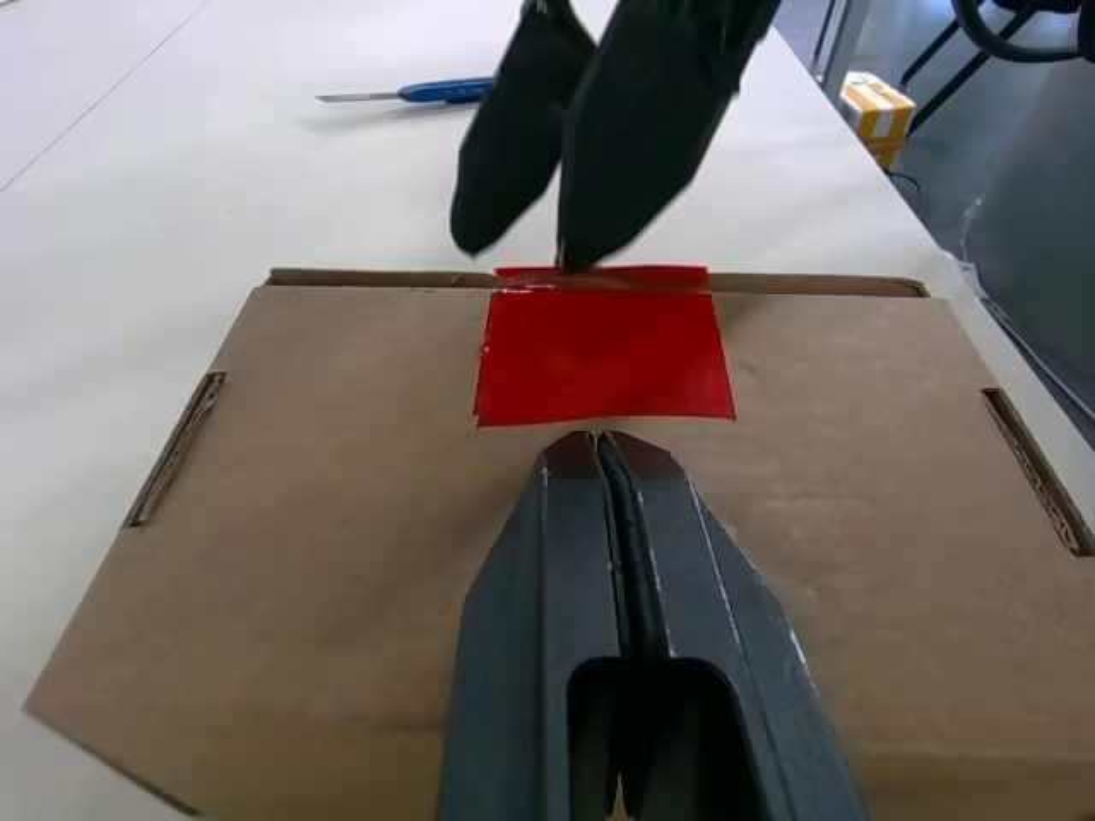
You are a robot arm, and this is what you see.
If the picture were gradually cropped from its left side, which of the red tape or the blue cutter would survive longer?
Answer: the red tape
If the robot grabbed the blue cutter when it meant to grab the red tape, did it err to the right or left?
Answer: left
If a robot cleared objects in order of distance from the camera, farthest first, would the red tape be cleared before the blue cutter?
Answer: no
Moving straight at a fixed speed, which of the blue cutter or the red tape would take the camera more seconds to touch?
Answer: the blue cutter
